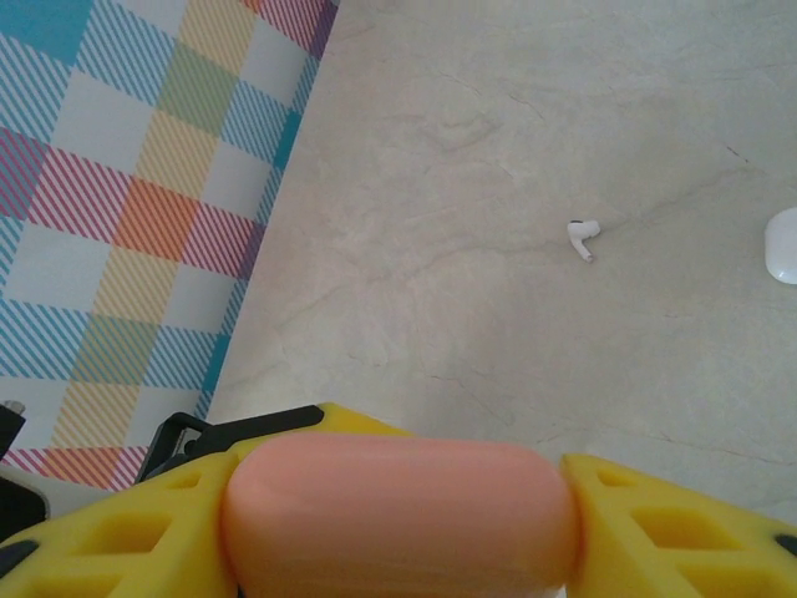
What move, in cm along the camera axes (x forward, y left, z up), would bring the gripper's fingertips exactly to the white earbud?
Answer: (27.5, -14.1, 8.3)
